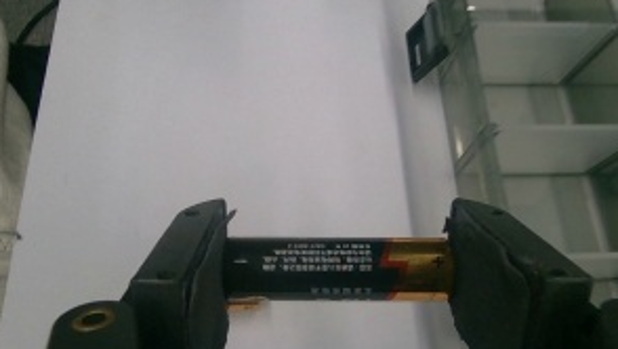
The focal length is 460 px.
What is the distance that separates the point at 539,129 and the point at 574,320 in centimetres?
12.4

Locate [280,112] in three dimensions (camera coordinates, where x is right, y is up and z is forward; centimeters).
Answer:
(-1.3, 2.9, 21.5)

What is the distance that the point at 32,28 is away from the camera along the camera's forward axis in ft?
3.432

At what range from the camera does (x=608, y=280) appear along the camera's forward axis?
7.53 inches

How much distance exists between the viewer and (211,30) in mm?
231

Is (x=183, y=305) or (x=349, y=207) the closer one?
(x=183, y=305)

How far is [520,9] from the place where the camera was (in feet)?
0.815

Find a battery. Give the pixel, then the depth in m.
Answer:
(331,268), 0.086 m

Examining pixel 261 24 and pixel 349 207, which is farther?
pixel 261 24

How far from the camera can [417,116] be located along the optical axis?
0.220 metres

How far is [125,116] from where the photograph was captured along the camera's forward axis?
0.208 metres

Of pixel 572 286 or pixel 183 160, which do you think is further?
pixel 183 160

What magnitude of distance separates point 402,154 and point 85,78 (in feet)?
0.499

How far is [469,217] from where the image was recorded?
8.3 cm

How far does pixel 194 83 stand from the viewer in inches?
8.58

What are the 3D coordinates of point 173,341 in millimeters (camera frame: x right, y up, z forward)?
(-20, -24, 65)

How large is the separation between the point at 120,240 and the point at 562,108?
0.701 ft

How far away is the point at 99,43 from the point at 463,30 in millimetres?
167
